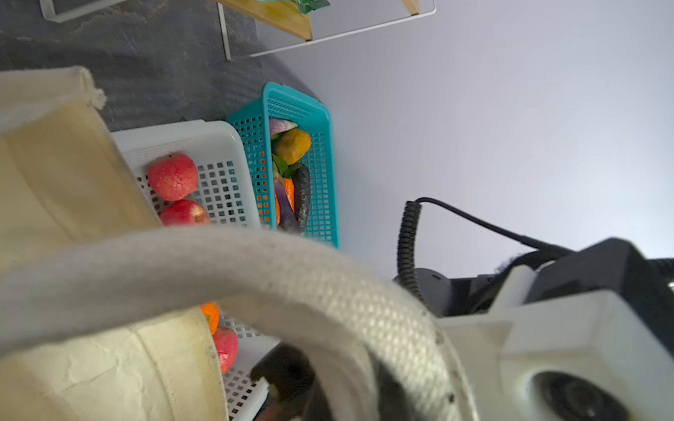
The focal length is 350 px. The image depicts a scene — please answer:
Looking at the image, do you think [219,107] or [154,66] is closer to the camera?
[154,66]

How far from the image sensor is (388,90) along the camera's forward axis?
712 millimetres

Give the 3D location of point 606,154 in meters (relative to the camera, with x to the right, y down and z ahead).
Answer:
(0.482, -0.094, 0.613)

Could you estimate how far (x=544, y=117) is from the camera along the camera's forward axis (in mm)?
629

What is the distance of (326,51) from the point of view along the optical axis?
29.00 inches

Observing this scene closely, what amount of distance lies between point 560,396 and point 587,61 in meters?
0.681

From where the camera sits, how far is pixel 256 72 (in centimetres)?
69.4

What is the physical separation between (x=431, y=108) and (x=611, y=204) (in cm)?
36.4

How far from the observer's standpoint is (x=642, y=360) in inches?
2.99

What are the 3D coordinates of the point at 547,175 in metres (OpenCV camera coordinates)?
(0.399, -0.063, 0.655)

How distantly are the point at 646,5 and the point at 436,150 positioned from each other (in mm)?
396

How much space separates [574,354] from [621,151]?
702 mm

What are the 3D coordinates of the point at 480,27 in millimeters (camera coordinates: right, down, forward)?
(264, -315, 623)

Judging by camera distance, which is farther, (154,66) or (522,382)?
(154,66)

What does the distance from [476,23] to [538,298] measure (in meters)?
0.660

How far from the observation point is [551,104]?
620 mm

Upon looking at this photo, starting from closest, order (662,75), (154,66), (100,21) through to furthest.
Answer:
(100,21) → (154,66) → (662,75)

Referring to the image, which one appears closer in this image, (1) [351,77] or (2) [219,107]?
(2) [219,107]

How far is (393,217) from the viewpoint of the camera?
0.785 metres

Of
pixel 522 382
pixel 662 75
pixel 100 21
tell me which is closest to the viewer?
pixel 522 382

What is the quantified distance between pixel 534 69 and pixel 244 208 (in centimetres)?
54.9

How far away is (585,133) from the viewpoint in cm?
61.5

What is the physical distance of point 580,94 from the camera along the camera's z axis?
60.1 centimetres
